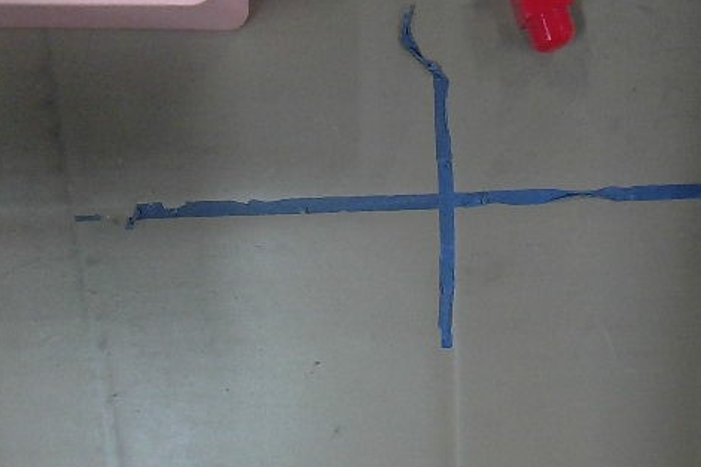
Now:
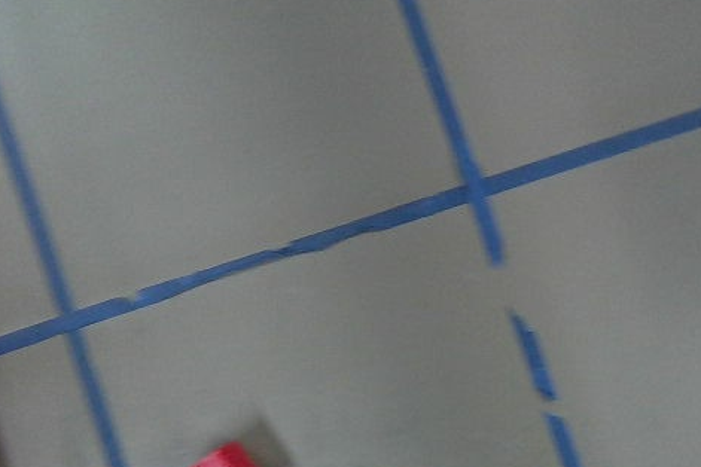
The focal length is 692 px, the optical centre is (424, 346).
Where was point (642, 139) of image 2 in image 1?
out of view
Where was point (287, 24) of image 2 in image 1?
out of view
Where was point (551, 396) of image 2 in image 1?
out of view
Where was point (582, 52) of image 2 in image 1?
out of view
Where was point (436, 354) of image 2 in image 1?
out of view
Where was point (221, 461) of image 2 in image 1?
out of view
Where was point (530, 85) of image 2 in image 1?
out of view
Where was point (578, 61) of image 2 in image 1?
out of view
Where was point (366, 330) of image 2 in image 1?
out of view
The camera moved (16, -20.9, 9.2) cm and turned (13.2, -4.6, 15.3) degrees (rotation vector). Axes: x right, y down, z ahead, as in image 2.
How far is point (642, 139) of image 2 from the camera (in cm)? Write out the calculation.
Same point in image 1: out of view, so can't triangulate
Depth by eye ≈ 36.9 cm
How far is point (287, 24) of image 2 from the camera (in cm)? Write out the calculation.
Same point in image 1: out of view, so can't triangulate
Depth by eye ≈ 37.6 cm
